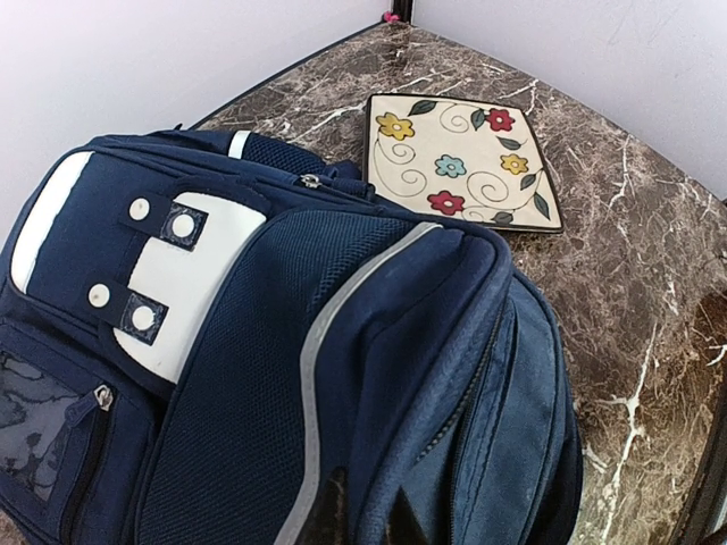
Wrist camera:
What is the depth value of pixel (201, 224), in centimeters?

roughly 22.8 centimeters

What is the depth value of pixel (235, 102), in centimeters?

roughly 49.2 centimeters

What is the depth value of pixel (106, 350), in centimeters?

roughly 20.3 centimeters

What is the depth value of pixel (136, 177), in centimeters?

roughly 23.8 centimeters

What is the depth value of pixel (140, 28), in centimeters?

roughly 34.0 centimeters

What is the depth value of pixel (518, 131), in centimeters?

roughly 44.1 centimeters

